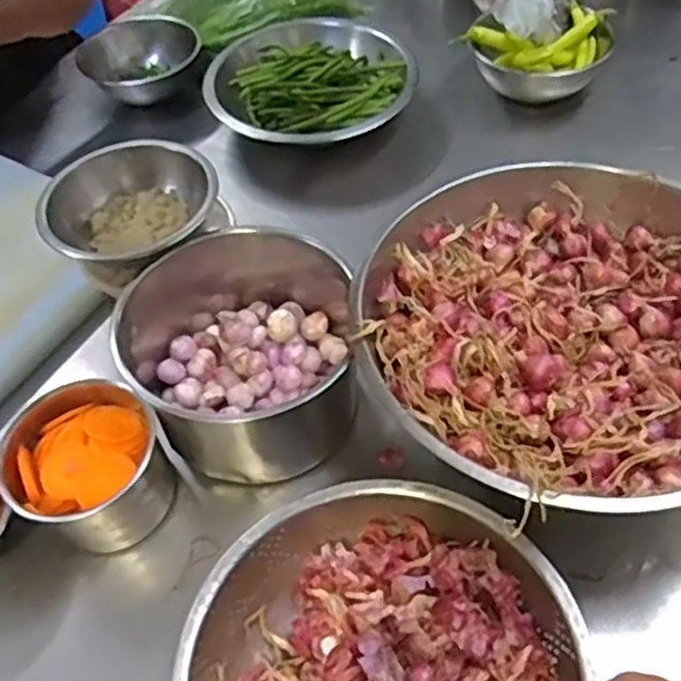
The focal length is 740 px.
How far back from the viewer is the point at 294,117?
90.0cm

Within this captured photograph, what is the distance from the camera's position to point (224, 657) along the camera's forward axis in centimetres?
50.4

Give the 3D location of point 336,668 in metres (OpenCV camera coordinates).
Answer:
(-0.003, 0.218, 0.491)

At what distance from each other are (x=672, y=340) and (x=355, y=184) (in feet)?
1.619

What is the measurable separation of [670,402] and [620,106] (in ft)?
1.731

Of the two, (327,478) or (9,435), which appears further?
(327,478)

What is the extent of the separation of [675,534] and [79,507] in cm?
46.0

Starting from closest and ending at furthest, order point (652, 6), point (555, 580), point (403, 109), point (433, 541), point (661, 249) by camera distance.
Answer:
point (555, 580), point (433, 541), point (661, 249), point (403, 109), point (652, 6)

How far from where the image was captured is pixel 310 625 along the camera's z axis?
1.698ft

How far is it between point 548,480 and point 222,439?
27.3 centimetres

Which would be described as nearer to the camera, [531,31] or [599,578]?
[599,578]

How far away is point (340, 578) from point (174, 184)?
1.306 ft

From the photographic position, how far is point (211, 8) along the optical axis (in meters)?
1.011

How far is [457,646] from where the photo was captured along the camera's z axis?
475 millimetres

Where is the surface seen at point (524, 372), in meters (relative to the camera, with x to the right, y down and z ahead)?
(0.132, 0.023, 0.531)

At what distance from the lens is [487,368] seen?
0.540 m

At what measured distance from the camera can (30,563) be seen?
0.616 m

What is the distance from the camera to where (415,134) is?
924 millimetres

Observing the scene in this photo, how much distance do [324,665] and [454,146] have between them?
68.1cm

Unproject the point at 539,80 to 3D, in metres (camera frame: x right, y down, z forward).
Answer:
(0.242, -0.316, 0.905)

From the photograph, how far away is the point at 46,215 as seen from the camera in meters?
0.654

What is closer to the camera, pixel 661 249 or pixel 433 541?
pixel 433 541

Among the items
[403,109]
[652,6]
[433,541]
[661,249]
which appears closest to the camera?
[433,541]
